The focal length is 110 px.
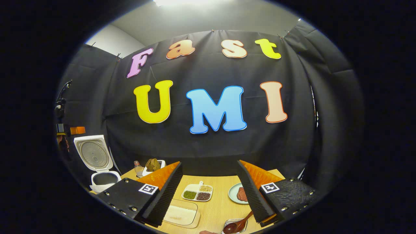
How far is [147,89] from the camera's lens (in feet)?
2.070

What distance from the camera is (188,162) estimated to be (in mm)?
628

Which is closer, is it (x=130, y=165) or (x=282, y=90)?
(x=282, y=90)

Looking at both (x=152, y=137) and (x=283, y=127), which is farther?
(x=152, y=137)

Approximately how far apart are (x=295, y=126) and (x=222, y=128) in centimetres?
51.8

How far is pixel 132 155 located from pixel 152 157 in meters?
0.217

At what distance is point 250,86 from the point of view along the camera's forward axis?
0.579m

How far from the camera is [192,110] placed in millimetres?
615

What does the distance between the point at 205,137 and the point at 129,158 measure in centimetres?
71.7

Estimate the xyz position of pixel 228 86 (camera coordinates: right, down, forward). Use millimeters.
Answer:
(120, -225, 593)

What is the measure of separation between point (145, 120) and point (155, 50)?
0.716 metres

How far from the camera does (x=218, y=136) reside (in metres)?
0.606

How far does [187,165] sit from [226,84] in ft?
2.101

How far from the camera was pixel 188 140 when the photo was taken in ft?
2.048

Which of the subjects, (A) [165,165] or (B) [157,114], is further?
(B) [157,114]

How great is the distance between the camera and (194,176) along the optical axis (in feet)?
2.017

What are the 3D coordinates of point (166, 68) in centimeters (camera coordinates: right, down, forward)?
(-30.3, -41.5, 62.4)

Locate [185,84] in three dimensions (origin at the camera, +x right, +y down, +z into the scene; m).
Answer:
(-0.144, -0.247, 0.614)

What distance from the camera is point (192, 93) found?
0.611 metres

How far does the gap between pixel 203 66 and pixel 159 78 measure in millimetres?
324

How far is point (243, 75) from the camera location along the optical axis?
0.582 meters
